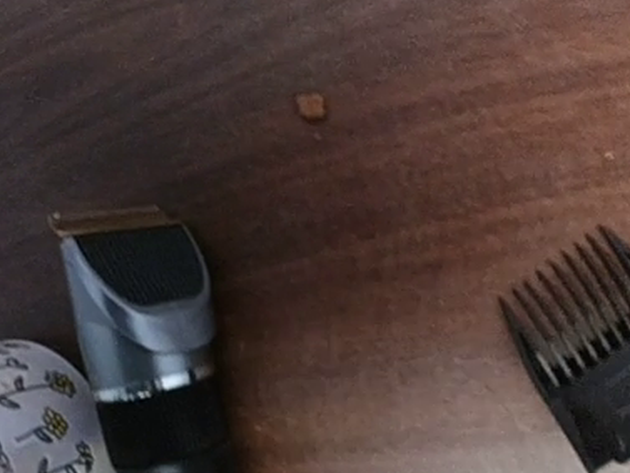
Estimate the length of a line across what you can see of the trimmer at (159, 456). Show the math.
Actual size ≈ 3.6 cm
Opposite edges: (114, 467), (229, 439)
Apparent size = √((229 − 114)² + (467 − 439)²) = 118 px
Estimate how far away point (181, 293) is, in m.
0.161
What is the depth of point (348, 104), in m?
0.167
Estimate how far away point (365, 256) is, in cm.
17.0
